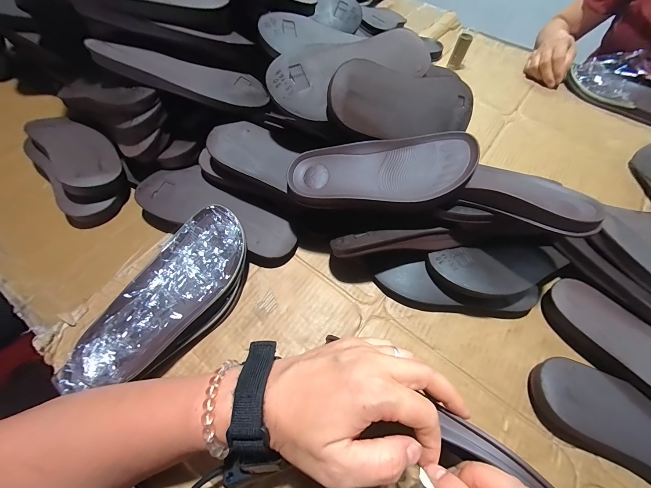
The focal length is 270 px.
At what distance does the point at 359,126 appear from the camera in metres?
0.299

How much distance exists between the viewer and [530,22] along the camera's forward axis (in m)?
1.098

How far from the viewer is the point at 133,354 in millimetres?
258

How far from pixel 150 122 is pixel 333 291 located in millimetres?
302

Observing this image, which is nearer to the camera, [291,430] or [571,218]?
[291,430]

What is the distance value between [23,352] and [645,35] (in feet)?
5.055

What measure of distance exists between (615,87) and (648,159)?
0.687 feet

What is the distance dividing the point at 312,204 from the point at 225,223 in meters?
0.104

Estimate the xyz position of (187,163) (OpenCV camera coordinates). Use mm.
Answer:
(-182, -106, 359)

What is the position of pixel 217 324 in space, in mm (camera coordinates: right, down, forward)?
(-123, 92, 309)

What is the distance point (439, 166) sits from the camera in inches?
11.84

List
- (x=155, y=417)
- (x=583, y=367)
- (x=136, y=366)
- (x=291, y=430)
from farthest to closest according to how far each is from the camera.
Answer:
(x=583, y=367) > (x=136, y=366) > (x=155, y=417) > (x=291, y=430)

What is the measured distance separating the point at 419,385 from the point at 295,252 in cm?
21.4

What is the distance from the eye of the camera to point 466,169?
0.951ft

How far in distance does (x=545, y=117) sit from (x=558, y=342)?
1.452 feet

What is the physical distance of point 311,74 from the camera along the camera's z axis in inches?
11.96

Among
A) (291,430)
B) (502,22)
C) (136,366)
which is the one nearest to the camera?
(291,430)

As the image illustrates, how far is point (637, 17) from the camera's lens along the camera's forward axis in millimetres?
591

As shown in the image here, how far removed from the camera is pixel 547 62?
0.556 meters

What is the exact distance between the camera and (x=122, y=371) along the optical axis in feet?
0.822

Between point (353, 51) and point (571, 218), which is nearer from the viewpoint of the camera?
point (571, 218)

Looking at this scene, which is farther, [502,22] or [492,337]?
[502,22]

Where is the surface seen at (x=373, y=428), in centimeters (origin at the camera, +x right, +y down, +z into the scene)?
(3.0, 11.6, 17.1)
